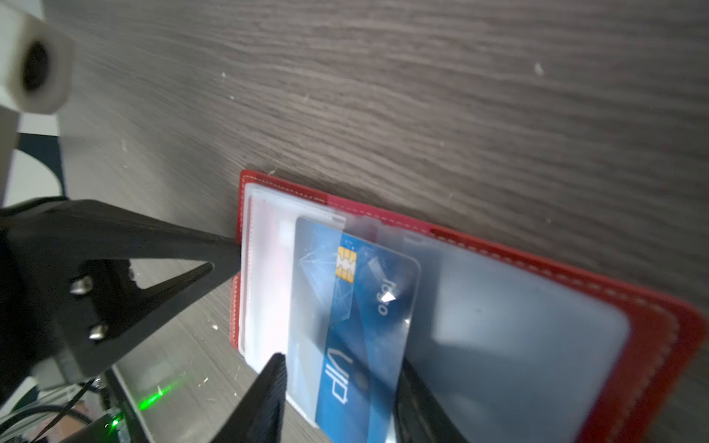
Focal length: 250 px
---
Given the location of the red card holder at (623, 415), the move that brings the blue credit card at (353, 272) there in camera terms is 0.068 m right, 0.030 m down and 0.022 m back.
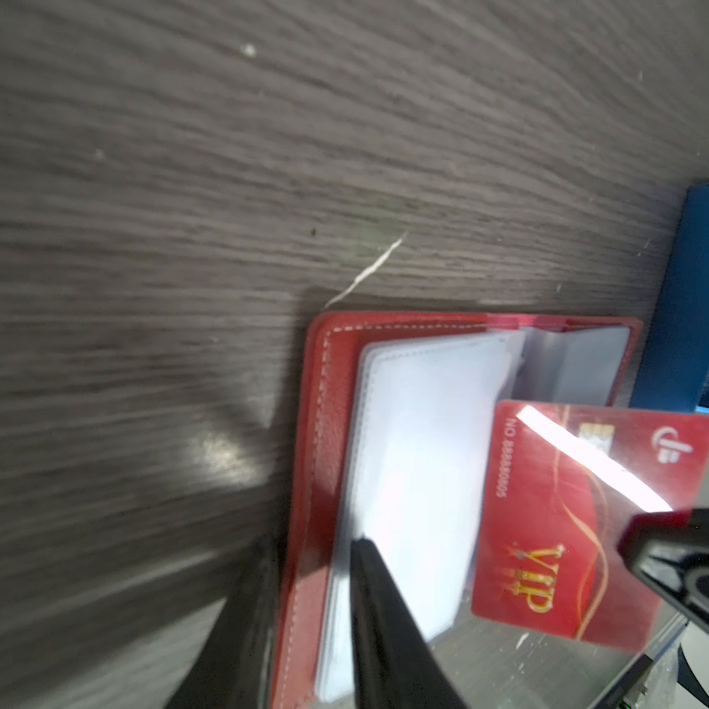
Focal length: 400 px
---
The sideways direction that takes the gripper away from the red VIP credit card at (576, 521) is left.
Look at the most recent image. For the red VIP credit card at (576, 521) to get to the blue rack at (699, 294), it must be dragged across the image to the right.
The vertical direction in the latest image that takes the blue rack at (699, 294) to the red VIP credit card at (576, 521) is down.
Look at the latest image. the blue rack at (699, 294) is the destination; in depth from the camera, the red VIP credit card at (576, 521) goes farther
